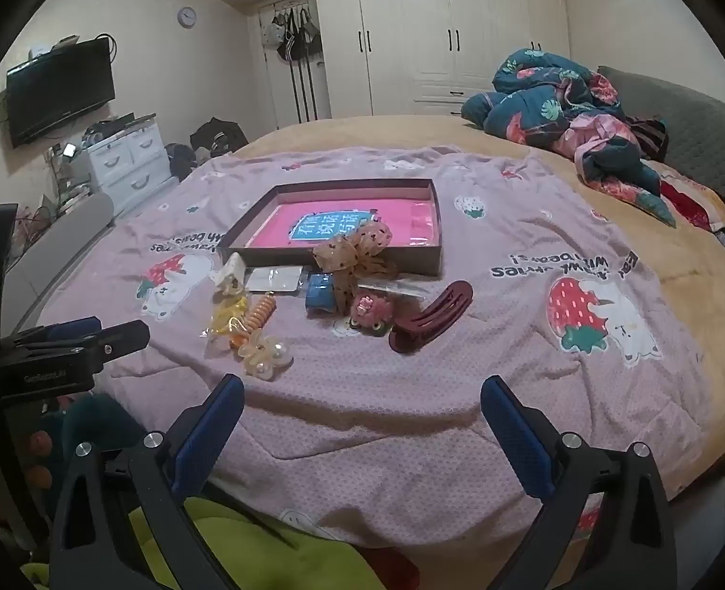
Prompt: is the point at (267, 95) closer than 700 centimetres to the camera
Return a boolean.
Response: true

Prompt: I'm wondering how far the point at (150, 291) is from the point at (402, 189). (in cm)
Response: The Euclidean distance from the point at (402, 189) to the point at (150, 291) measures 45.6 centimetres.

Prompt: Distance from the point at (243, 294) to the point at (365, 489)? (in cm)
Response: Between the point at (365, 489) and the point at (243, 294), the distance is 25.0 centimetres.

